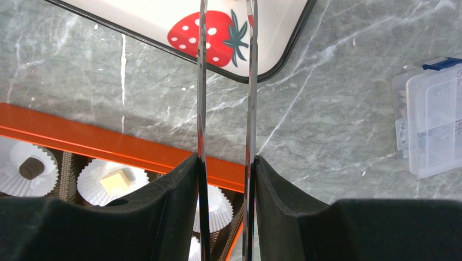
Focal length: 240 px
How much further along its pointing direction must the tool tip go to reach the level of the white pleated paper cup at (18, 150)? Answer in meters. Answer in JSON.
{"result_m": 0.080}
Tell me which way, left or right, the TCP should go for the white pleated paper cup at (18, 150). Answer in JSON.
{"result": "left"}
